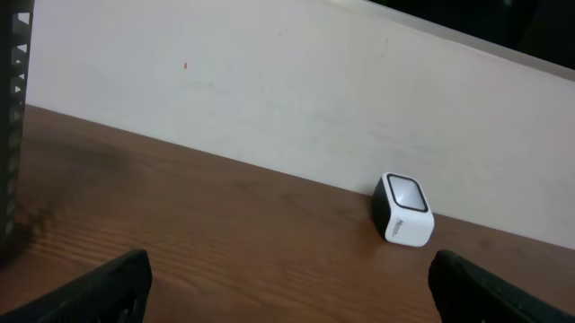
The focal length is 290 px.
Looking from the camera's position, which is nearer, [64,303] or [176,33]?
[64,303]

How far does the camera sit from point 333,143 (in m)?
0.60

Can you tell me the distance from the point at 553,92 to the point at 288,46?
518mm

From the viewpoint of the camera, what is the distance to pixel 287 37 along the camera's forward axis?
523 millimetres

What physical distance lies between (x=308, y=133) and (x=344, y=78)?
127mm

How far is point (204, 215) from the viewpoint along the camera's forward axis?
17.20 inches

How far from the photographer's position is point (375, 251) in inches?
18.94

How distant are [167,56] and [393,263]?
1.769 feet

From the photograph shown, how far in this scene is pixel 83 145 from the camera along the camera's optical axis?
510 mm

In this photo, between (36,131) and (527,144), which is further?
(527,144)

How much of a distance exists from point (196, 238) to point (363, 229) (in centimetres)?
29.6

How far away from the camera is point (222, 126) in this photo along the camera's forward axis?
1.946 ft

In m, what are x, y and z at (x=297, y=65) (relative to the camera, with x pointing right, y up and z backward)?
(0.015, 0.180, -0.542)

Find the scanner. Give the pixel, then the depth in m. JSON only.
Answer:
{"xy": [403, 209], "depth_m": 0.501}

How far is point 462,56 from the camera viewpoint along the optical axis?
53.1cm

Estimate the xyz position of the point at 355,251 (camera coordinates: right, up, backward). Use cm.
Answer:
(10.5, -14.4, -46.6)

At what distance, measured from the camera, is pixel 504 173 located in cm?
63.3

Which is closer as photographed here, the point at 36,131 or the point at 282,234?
the point at 282,234
